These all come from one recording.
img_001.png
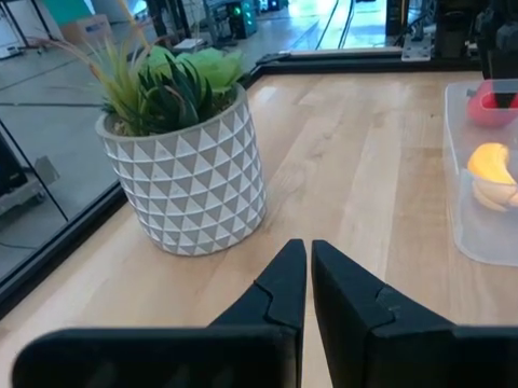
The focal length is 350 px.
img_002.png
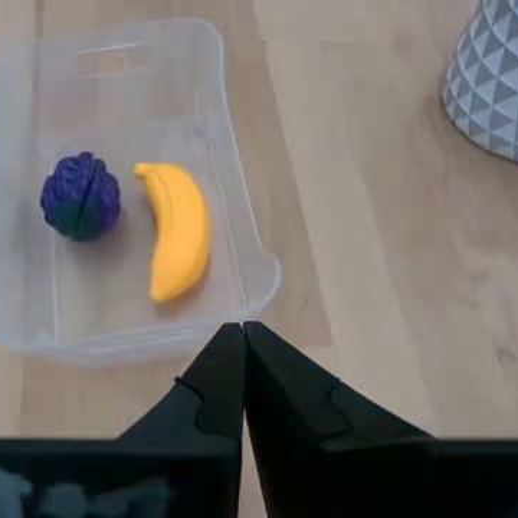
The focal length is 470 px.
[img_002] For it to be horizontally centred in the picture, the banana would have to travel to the right.
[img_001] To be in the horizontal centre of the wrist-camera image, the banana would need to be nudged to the left.
